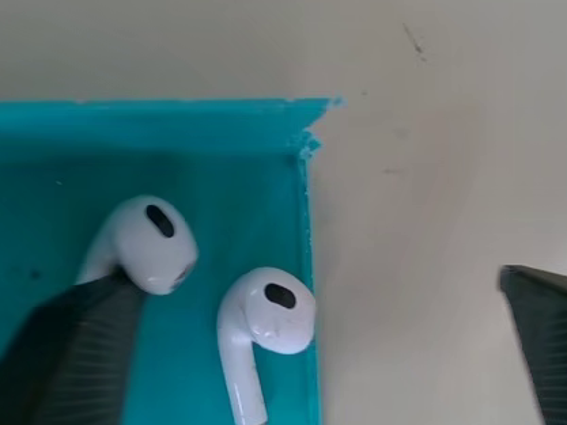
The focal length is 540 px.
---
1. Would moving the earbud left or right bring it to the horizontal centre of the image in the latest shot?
Right
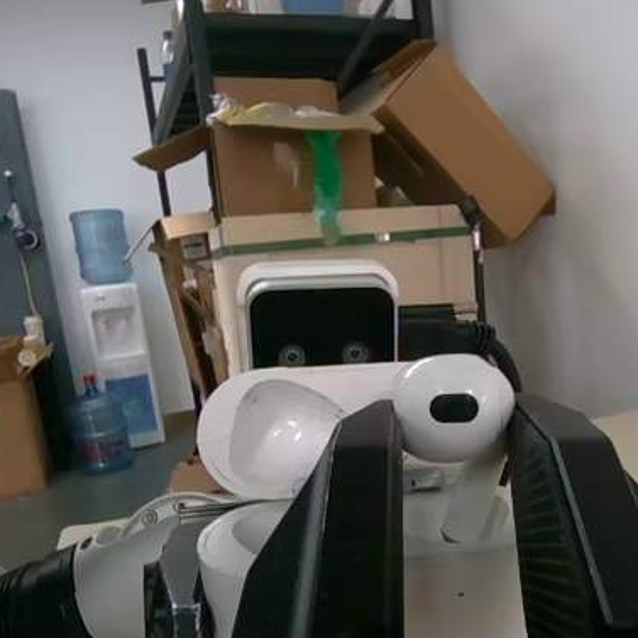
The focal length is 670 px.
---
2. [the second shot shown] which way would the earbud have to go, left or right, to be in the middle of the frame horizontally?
Left
